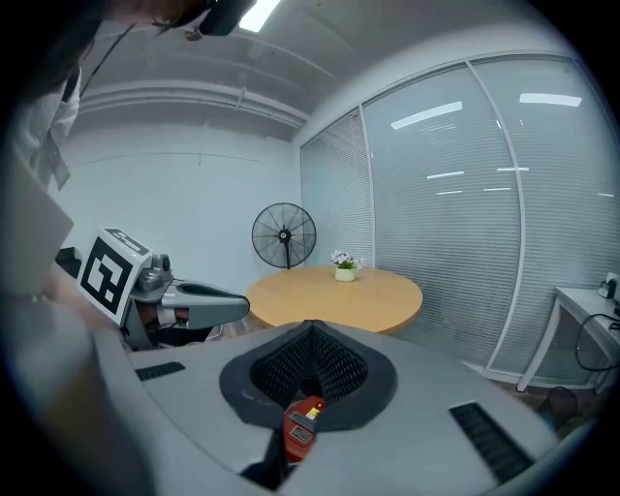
The actual distance between point (386, 196) and point (198, 179) is close to 2.1 meters.
The z-distance from the camera to point (386, 196) is 1.1 meters.
Measured from the camera, point (411, 219) is 1.0 meters away.
